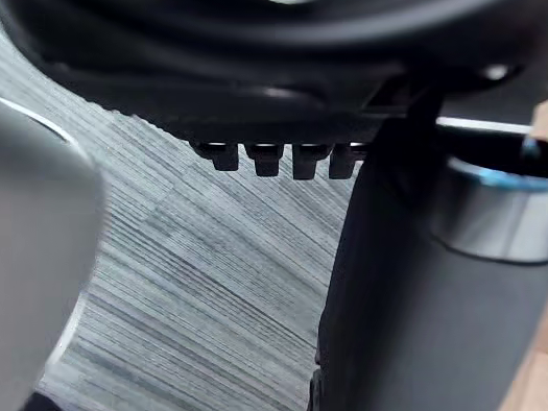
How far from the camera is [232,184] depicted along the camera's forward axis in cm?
60.9

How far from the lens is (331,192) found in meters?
0.68

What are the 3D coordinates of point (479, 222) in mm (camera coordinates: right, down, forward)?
(24, 2, 35)

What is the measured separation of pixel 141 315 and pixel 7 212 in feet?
1.42

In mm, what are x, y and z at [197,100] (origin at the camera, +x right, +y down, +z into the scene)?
(-12, -17, 51)

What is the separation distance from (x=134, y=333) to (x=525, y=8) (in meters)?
0.59

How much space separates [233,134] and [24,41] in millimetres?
44

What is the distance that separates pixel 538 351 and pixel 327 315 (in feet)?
3.20

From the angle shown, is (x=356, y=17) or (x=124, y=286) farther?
(x=124, y=286)

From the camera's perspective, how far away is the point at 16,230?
14.7 cm

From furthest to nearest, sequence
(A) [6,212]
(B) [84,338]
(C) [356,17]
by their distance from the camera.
(B) [84,338] > (A) [6,212] > (C) [356,17]

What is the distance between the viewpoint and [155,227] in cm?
55.0

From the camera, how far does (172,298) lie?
0.54m

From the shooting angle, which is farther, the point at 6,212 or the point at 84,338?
the point at 84,338

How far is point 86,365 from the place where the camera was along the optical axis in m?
0.48

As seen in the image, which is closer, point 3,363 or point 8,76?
point 3,363

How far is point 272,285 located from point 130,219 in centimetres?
28.1

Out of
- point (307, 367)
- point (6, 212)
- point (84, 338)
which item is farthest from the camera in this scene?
point (307, 367)

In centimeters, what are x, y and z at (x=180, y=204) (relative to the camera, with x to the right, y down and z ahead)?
(-16.8, -0.1, 57.0)

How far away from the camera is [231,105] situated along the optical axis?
0.171 ft

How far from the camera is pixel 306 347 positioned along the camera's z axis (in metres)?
0.61

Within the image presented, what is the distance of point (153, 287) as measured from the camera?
53.5 centimetres

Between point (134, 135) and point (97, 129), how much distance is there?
0.06m
